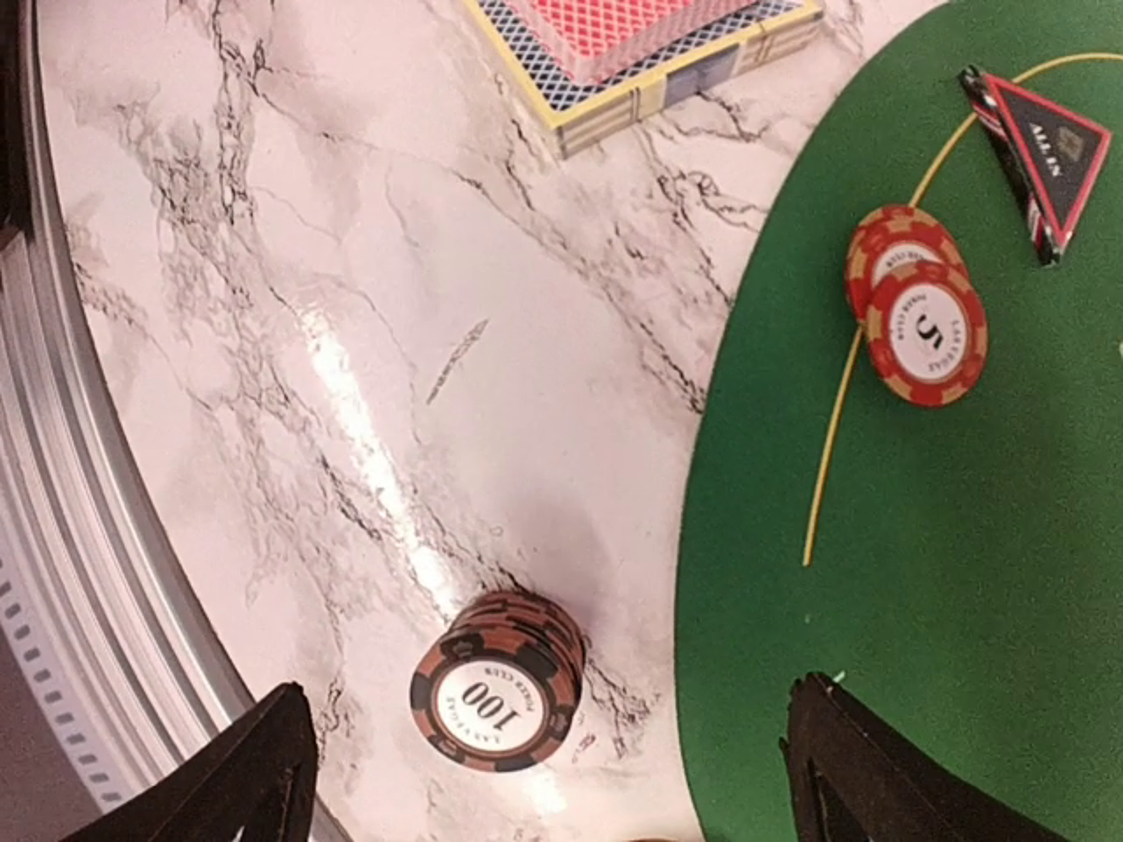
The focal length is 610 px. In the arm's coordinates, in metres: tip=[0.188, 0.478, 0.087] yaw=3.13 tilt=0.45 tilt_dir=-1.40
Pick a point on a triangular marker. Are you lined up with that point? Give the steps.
Triangular marker: pixel (1036, 153)
Where the gripper would land: (570, 610)
Offset right in the picture ≈ 0.152 m
Offset up in the picture ≈ 0.134 m
Picture right, in the arm's axes = (cos(yaw), sin(yaw)) = (cos(3.13), sin(3.13)) = (-1.000, 0.012)
Picture up, in the arm's axes = (-sin(yaw), cos(yaw)) = (-0.012, -1.000)
Move = offset right × picture right + offset up × picture up = 0.152 × (-1.000, 0.012) + 0.134 × (-0.012, -1.000) = (-0.154, -0.132) m
New position = tip + move = (0.188, 0.478) + (-0.154, -0.132) = (0.034, 0.346) m
Distance to move = √((-0.154)² + (-0.132)²) = 0.203 m
Lined up (within 0.02 m)? 0.203 ≥ 0.02, so no
